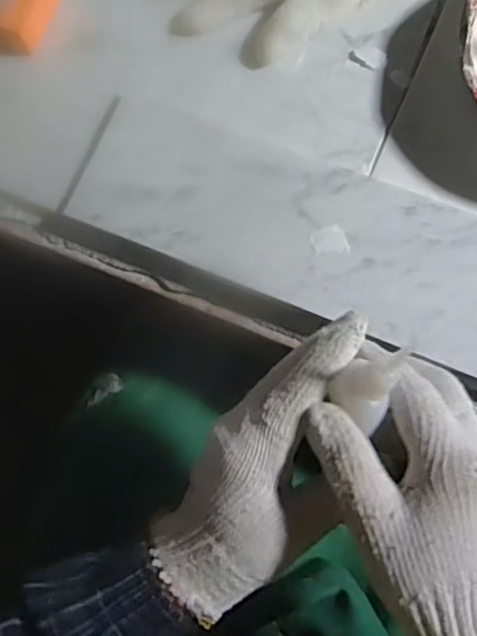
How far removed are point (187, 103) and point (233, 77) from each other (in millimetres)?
39

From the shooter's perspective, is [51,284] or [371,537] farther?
[51,284]

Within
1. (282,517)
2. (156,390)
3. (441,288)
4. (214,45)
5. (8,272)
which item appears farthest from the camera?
(8,272)

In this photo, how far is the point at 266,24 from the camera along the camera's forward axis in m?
0.450

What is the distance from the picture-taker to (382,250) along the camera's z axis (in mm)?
428

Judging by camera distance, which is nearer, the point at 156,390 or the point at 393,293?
the point at 393,293

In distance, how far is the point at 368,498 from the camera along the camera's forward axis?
0.985 feet

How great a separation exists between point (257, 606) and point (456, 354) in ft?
0.690

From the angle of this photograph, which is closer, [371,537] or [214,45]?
[371,537]

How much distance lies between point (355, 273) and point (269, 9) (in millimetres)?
203

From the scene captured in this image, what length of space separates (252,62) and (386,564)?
0.339 metres

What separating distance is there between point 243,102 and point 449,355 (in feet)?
0.727

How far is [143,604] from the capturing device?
34.1 cm

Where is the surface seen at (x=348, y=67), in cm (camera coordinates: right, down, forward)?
(7.9, -18.2, 46.1)

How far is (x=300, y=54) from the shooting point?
460mm

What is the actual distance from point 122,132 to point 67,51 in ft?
0.264

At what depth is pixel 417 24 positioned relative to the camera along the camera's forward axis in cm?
46.5

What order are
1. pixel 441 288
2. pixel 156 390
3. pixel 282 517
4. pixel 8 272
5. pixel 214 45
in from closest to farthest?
pixel 282 517 < pixel 441 288 < pixel 214 45 < pixel 156 390 < pixel 8 272

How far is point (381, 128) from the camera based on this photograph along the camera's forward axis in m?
0.454

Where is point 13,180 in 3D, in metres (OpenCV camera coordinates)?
(-0.158, -0.096, 0.451)

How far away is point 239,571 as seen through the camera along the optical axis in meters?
0.338

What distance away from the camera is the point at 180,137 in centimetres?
44.6

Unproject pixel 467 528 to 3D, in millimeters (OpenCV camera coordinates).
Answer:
(99, 90, 288)
